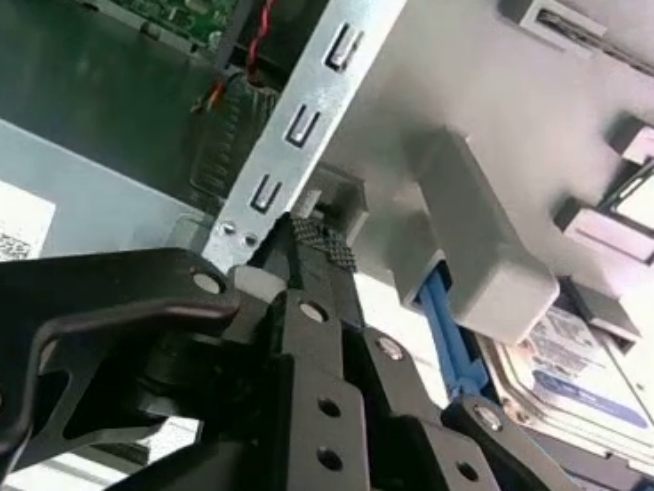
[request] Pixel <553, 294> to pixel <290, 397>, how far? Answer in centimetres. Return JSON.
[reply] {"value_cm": 17.8}
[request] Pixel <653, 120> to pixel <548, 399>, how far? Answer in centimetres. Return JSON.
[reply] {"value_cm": 16.3}
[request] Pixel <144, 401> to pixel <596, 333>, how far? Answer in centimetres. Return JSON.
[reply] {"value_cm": 31.8}
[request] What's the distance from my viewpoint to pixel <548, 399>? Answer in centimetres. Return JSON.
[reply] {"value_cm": 28.6}
